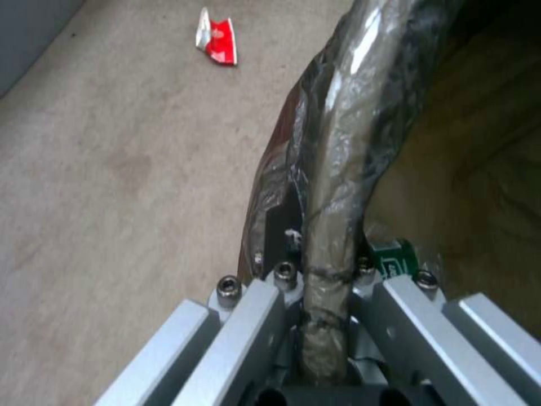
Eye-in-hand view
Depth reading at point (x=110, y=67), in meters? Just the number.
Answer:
0.644
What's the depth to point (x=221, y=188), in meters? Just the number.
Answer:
0.503
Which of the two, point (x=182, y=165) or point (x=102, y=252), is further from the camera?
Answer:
point (x=182, y=165)
